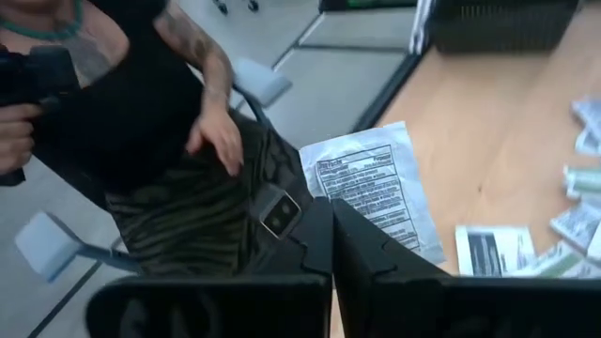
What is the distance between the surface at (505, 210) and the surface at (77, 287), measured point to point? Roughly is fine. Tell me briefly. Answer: approx 69 inches
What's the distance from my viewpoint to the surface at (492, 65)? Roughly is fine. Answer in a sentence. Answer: It's about 15 inches away.
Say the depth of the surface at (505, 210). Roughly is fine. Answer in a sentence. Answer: That's 11 inches.
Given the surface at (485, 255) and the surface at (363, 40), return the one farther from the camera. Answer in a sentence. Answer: The surface at (363, 40) is further away.
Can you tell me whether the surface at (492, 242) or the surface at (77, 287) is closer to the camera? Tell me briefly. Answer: The surface at (492, 242), I think.
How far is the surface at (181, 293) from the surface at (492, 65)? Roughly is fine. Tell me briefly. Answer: Close to 17 inches.
